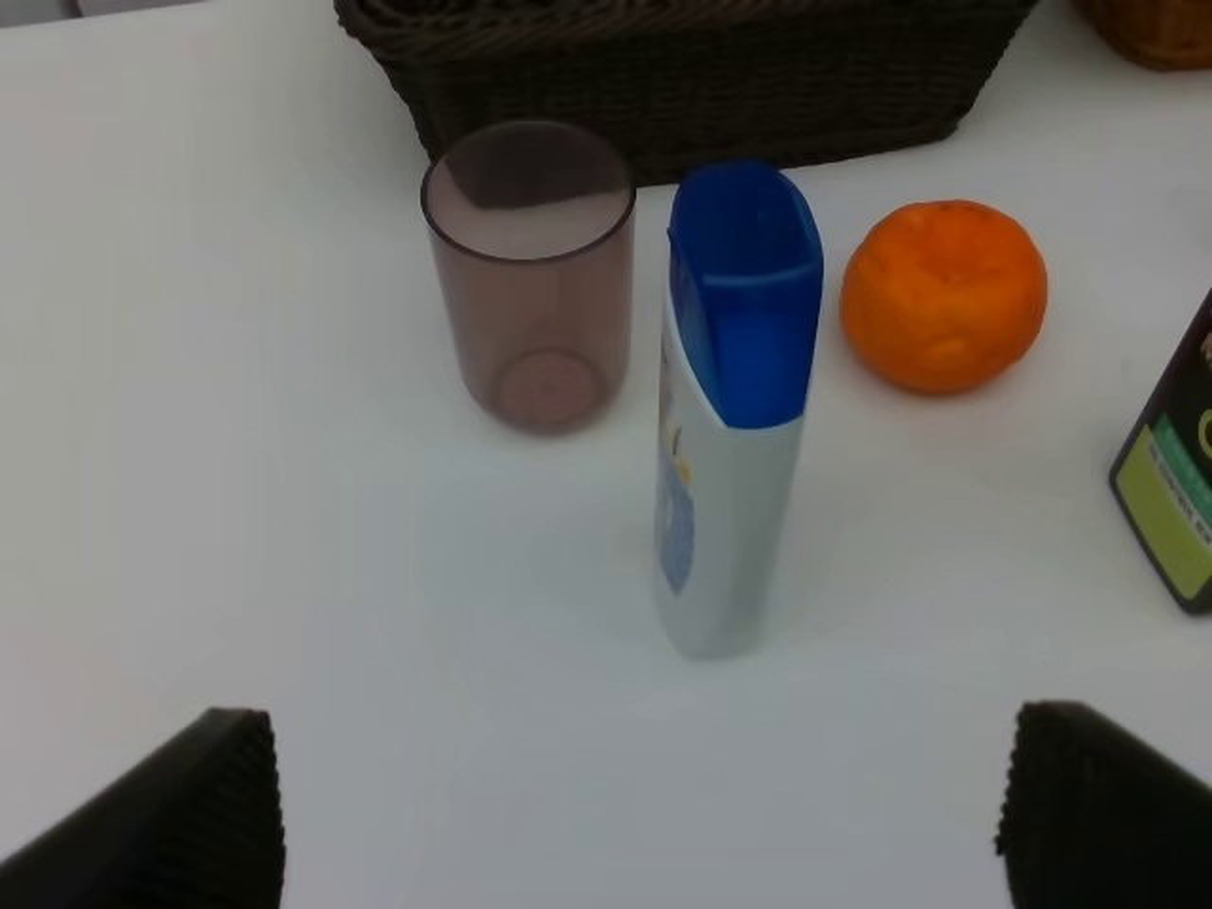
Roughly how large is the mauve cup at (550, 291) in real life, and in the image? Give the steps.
True span: about 11.0 cm
Endpoints: (511, 123), (581, 422)
Apparent span = sqrt((581 - 511)^2 + (422 - 123)^2) = 307 px
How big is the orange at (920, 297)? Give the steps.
True span: about 7.2 cm
Endpoints: (841, 297), (1046, 297)
Apparent span = 1046 - 841 = 205 px
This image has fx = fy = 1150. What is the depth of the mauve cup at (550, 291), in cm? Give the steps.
Depth = focal length * true span / apparent span = 1150 * 11.0 / 307 = 41.2 cm
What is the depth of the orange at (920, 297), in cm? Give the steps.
Depth = focal length * true span / apparent span = 1150 * 7.2 / 205 = 40.4 cm
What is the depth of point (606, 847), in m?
0.348
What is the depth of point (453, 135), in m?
0.472
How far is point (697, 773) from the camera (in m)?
0.361
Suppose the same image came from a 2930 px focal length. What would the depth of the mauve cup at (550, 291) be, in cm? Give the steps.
Depth = focal length * true span / apparent span = 2930 * 11.0 / 307 = 105.0 cm
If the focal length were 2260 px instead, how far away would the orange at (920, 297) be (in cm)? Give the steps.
Depth = focal length * true span / apparent span = 2260 * 7.2 / 205 = 79.4 cm
